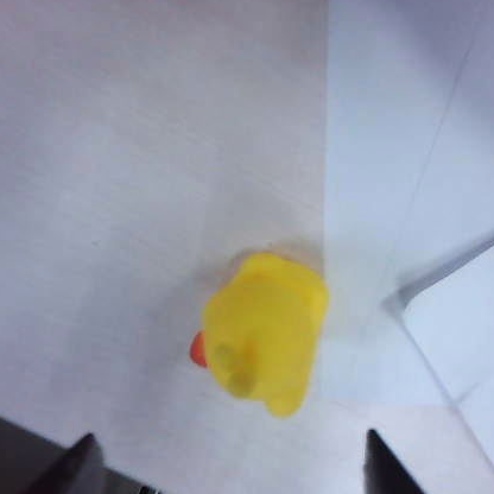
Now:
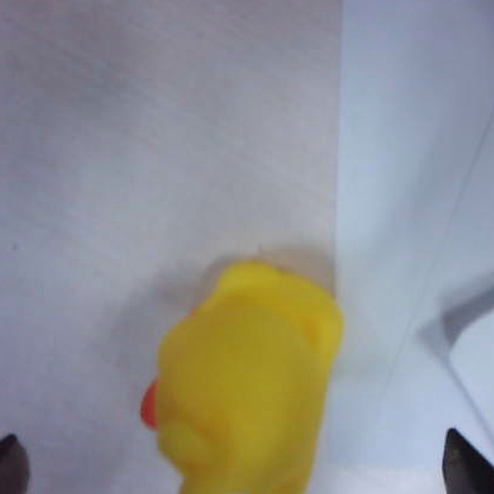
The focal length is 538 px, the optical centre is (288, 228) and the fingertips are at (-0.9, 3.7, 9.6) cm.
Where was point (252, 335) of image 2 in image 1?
[268, 297]
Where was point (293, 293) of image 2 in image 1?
[294, 274]
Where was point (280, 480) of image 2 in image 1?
[287, 389]
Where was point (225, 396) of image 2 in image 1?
[251, 334]
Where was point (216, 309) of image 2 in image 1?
[241, 282]
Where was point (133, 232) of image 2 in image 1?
[181, 233]
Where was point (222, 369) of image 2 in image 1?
[249, 318]
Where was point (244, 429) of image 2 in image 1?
[264, 353]
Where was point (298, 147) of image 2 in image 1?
[296, 175]
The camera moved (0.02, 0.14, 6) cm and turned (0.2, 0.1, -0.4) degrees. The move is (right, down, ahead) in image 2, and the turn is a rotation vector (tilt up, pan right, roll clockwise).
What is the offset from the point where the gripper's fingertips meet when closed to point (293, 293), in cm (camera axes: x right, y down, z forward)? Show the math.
Same point in image 1: (294, 274)
Lens distortion: small
With the camera's turn undone = (294, 274) rotated by (-0.2, -0.1, 0.4) degrees = (293, 276)
Shift in y = 276 − 293 = -17 px
Pixels from centre = 276 − 228 = 48 px
Depth = (focal length × move down − pixels from centre × move ahead) ÷ shift = (538 × 0.14 − 48 × 6) ÷ (-17) = (75.32 − 288) ÷ (-17) = -212.68 ÷ (-17) = 12.5 cm
Right of the camera = (x − centre x) × depth ÷ focal length = (293 − 288) × 12.5 ÷ 538 = 0.1 cm
Down from the camera = (y − centre y) × depth ÷ focal length = (293 − 228) × 12.5 ÷ 538 = 1.5 cm
Offset = (right, down, depth) − fingertips = (0.1, 1.5, 12.5) − (-0.9, 3.7, 9.6) = (1.0, -2.2, 2.9) cm
Between the fingers? no
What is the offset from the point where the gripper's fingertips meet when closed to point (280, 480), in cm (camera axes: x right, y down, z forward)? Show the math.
Same point in image 1: (287, 389)
Lens distortion: small
With the camera's turn undone = (287, 389) rotated by (-0.2, -0.1, 0.4) degrees = (285, 391)
Shift in y = 391 − 480 = -89 px
Pixels from centre = 391 − 228 = 163 px
Depth = (focal length × move down − pixels from centre × move ahead) ÷ shift = (538 × 0.14 − 163 × 6) ÷ (-89) = (75.32 − 978) ÷ (-89) = -902.68 ÷ (-89) = 10.1 cm
Right of the camera = (x − centre x) × depth ÷ focal length = (280 − 288) × 10.1 ÷ 538 = -0.2 cm
Down from the camera = (y − centre y) × depth ÷ focal length = (480 − 228) × 10.1 ÷ 538 = 4.7 cm
Offset = (right, down, depth) − fingertips = (-0.2, 4.7, 10.1) − (-0.9, 3.7, 9.6) = (0.7, 1.0, 0.5) cm
Between the fingers? maybe
